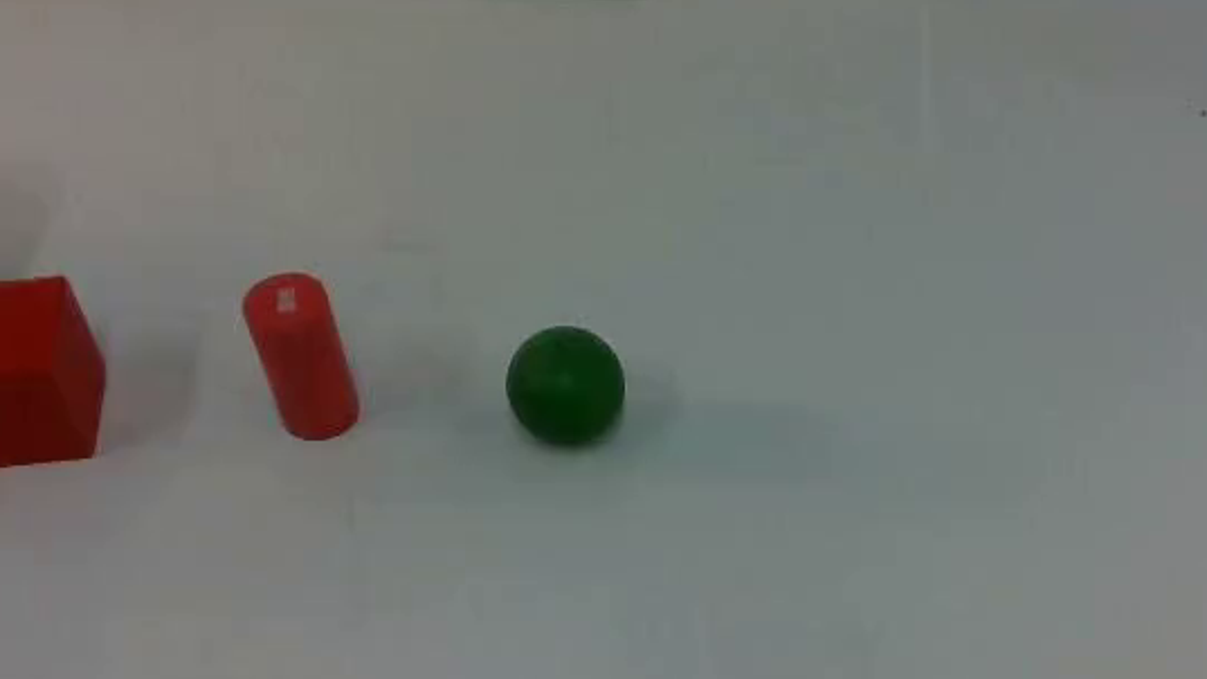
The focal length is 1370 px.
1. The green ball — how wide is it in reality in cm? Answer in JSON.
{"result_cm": 4.2}
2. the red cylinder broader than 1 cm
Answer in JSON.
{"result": true}
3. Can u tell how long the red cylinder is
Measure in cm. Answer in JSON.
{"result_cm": 6.6}
